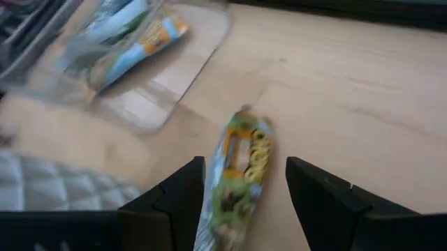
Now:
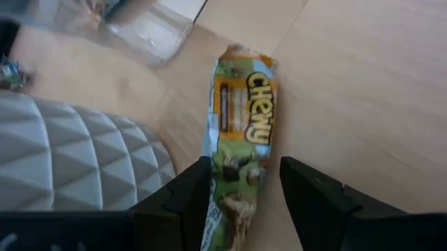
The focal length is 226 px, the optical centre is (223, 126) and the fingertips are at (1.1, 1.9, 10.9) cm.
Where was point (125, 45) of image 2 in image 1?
[116, 117]
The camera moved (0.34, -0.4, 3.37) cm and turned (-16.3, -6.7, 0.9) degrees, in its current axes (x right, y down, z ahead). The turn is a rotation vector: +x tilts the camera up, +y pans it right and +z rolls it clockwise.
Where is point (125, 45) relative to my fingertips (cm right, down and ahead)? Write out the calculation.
Same point in image 1: (116, 117)
Lens distortion: small
Corrected for the turn = (116, 117) rotated by (16.3, 6.7, -0.9) degrees = (142, 54)
Shift in x = 142 - 125 = 17 px
Pixels from centre = 142 - 223 = -81 px
Depth = (focal length * move right - pixels from centre * move ahead) / shift = (226 * 0.34 - (-81) * 3.37) / 17 = (76.84 - (-272.97)) / 17 = 349.81 / 17 = 20.6 cm
Right of the camera = (x - centre x) * depth / focal length = (125 - 223) * 20.6 / 226 = -8.9 cm
Down from the camera = (y - centre y) * depth / focal length = (45 - 126) * 20.6 / 226 = -7.4 cm
Offset = (right, down, depth) - fingertips = (-8.9, -7.4, 20.6) - (1.1, 1.9, 10.9) = (-10.0, -9.3, 9.7) cm
Between the fingers? no
